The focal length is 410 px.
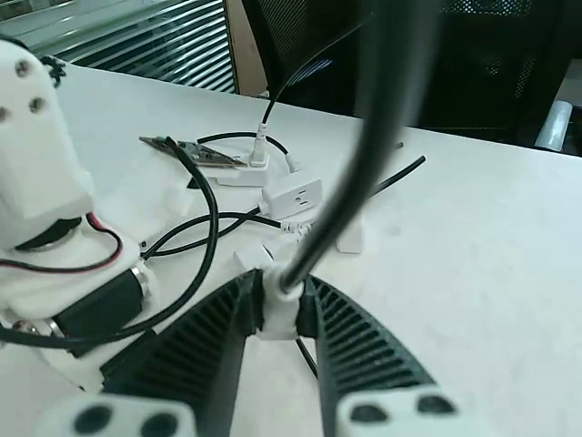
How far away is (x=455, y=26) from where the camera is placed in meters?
0.491

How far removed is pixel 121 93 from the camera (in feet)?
1.782

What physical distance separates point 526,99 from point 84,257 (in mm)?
547

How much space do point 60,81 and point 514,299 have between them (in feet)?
2.031

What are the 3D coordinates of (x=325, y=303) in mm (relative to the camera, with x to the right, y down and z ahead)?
(7, 24, 116)

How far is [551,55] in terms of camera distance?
1.524 feet

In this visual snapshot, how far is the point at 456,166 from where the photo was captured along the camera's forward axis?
398 millimetres

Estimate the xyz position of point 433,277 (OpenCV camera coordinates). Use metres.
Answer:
(0.096, 0.042, 0.295)

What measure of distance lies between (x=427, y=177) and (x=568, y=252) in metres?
0.129

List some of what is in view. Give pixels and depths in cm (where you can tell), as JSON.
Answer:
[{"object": "plug", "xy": [279, 319], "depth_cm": 12.6}, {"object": "thick black cord", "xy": [377, 119]}]

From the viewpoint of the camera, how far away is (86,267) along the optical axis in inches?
5.70

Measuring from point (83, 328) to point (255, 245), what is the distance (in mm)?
144

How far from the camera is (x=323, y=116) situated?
0.480 m

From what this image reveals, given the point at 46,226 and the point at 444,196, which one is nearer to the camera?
the point at 46,226

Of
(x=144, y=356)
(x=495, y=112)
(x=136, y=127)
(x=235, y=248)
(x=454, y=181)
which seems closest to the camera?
(x=144, y=356)

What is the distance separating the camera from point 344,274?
0.978ft

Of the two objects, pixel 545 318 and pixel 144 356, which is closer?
pixel 144 356

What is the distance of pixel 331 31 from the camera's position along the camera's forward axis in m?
0.595
